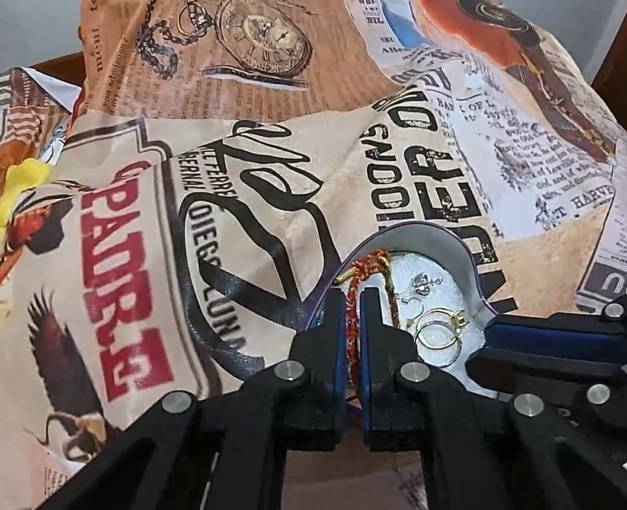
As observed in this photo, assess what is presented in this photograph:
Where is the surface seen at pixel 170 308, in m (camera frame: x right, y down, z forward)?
(-0.067, 0.026, 0.160)

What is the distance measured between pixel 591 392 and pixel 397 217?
15.2 centimetres

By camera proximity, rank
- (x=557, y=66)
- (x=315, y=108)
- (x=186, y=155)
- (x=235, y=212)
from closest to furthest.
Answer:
(x=235, y=212), (x=186, y=155), (x=315, y=108), (x=557, y=66)

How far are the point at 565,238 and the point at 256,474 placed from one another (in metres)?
0.228

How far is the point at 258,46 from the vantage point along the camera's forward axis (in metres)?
0.367

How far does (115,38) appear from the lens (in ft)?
0.996

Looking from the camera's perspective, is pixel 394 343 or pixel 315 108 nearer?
pixel 394 343

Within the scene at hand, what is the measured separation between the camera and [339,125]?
31.0 centimetres

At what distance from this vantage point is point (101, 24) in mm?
309

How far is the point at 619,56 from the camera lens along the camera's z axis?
124.5cm

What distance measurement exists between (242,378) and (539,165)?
25.3 cm

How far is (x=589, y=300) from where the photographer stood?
0.521ft

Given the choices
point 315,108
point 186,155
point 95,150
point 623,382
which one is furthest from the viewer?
point 315,108

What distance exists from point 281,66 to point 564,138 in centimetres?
32.7

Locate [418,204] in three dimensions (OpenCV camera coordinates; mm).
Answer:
(64, -30, 213)

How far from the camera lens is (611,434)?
0.209ft

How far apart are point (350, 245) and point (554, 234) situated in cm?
13.8

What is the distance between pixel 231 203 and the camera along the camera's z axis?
19.9 centimetres

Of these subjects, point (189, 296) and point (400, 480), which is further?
point (189, 296)

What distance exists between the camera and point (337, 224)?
0.199 meters

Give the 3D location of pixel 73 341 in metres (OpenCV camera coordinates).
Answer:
(-0.117, 0.045, 0.145)

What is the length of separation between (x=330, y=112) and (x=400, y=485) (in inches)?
12.38
